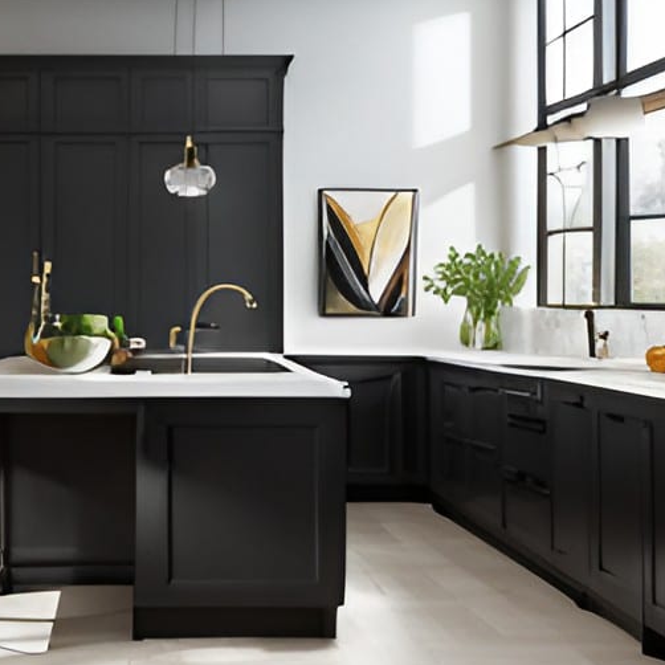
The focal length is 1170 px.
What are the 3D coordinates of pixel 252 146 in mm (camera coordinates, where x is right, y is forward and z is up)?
(-473, 6860, 1098)

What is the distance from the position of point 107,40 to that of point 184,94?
2.54ft

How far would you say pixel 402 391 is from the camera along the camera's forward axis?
6.67 m

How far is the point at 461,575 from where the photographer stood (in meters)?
4.99

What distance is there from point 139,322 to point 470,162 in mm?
2284

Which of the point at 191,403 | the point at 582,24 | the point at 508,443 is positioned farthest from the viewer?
the point at 582,24

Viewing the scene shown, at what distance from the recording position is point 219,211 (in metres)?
6.86

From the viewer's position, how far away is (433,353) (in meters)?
6.50

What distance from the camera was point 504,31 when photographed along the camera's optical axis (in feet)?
24.0

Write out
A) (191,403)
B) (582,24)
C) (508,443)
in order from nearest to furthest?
(191,403)
(508,443)
(582,24)

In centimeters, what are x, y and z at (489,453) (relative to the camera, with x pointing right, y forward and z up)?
(71, 549, -55)

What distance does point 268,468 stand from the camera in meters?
3.89

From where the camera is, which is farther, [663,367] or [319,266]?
[319,266]

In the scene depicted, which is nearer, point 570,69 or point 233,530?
point 233,530

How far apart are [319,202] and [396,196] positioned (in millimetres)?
473

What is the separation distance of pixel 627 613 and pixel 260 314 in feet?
10.9

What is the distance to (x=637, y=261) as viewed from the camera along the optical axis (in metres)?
5.51

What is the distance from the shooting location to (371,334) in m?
7.27

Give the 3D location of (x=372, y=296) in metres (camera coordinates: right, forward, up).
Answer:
(0.24, 7.26, 0.23)

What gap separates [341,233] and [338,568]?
3560 mm

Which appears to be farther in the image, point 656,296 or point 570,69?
point 570,69

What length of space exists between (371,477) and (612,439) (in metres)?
2.68

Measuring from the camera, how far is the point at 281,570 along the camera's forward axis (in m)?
3.93
